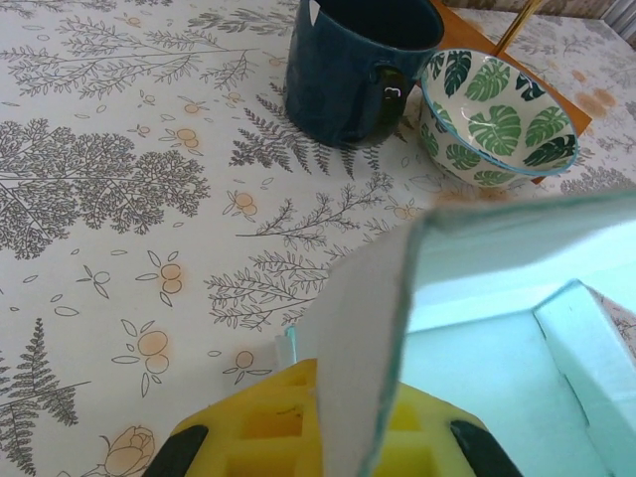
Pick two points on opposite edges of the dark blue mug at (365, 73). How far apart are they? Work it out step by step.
Physical span: about 8.7 cm
Edge pixels: (286, 73), (420, 73)
Span in pixels = 420 - 286 = 134 px
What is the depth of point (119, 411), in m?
0.162
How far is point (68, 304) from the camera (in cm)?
17.7
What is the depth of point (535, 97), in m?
0.299
